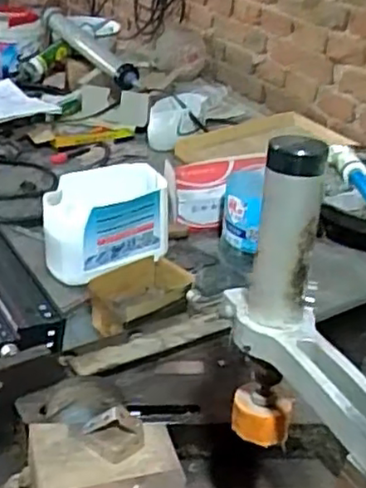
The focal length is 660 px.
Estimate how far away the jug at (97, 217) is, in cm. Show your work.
Endpoints: (42, 224), (168, 224)
Physical span ~ 20.8 cm
Span in pixels = 168 - 42 = 126 px
Distance = focal length * physical span / span in pixels = 660 * 20.8 / 126 = 109.0 cm
